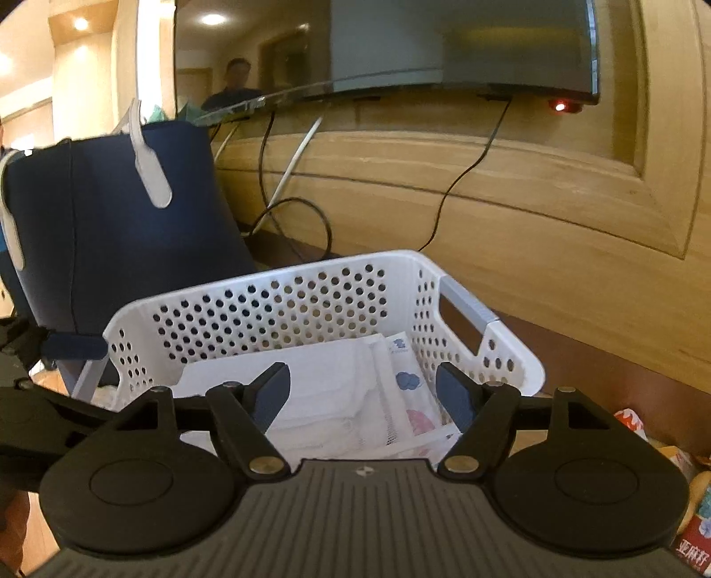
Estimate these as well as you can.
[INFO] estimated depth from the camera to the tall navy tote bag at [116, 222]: 9.5 inches
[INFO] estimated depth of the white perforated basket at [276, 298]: 12.0 inches
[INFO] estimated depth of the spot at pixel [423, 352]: 12.4 inches
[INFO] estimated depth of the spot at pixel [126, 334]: 9.6 inches
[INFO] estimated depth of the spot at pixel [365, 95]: 11.8 inches
